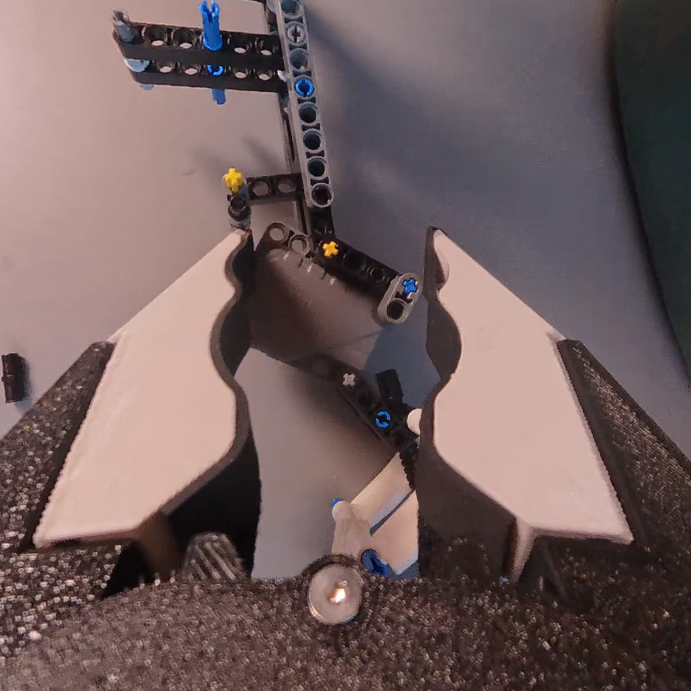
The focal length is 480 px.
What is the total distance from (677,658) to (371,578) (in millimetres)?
33

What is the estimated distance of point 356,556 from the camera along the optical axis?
15.4cm

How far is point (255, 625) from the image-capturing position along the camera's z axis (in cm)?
5.4

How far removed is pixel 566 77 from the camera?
230 mm

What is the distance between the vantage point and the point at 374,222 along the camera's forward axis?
0.20 meters

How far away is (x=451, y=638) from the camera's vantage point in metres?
0.05

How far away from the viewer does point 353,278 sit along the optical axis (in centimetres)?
14.2

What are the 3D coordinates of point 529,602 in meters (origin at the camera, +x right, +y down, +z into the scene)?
(0.020, 0.026, 0.055)

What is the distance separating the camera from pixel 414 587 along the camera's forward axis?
56 millimetres

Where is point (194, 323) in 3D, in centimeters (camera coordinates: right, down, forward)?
(-3.0, -0.6, 9.8)

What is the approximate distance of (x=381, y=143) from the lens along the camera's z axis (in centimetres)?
20.3

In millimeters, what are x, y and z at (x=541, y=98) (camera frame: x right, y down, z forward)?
(98, -125, 225)

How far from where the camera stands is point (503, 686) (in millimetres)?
50
